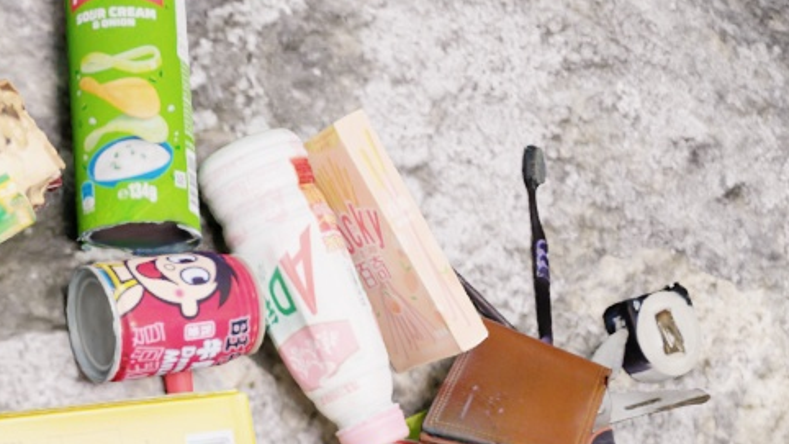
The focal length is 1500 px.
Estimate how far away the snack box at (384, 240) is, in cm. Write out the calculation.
Edges: (329, 125), (445, 358)
Physical size ≈ 16.1 cm
Size in the image = √((445 - 329)² + (358 - 125)²) = 260 px
Distance = focal length × physical size / size in the image = 1500 × 16.1 / 260 = 92.9 cm
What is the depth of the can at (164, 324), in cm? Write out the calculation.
Edges: (66, 324), (259, 298)
Physical size ≈ 11.0 cm
Size in the image = √((259 - 66)² + (324 - 298)²) = 195 px
Distance = focal length × physical size / size in the image = 1500 × 11.0 / 195 = 84.6 cm
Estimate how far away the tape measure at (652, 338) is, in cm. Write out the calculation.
Edges: (604, 331), (692, 303)
Physical size ≈ 6.7 cm
Size in the image = √((692 - 604)² + (331 - 303)²) = 92 px
Distance = focal length × physical size / size in the image = 1500 × 6.7 / 92 = 109.2 cm
